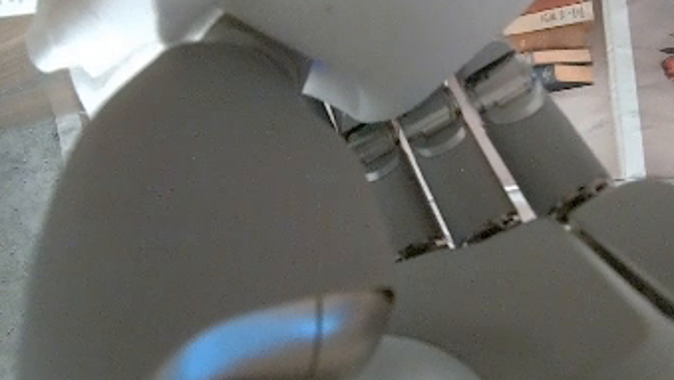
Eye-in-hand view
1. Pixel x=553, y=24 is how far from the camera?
39.6 cm
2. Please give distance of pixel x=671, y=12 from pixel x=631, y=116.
8.6 cm
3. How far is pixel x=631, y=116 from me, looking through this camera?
38.7 cm
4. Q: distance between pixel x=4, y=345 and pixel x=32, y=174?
27.1 cm
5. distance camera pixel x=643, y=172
39.5 cm
